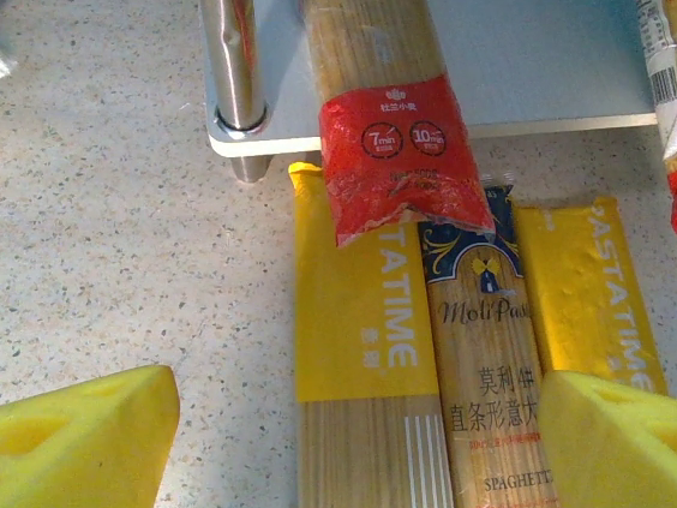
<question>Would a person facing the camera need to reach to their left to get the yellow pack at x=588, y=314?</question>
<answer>yes</answer>
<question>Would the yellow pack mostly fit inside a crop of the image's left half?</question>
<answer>no</answer>
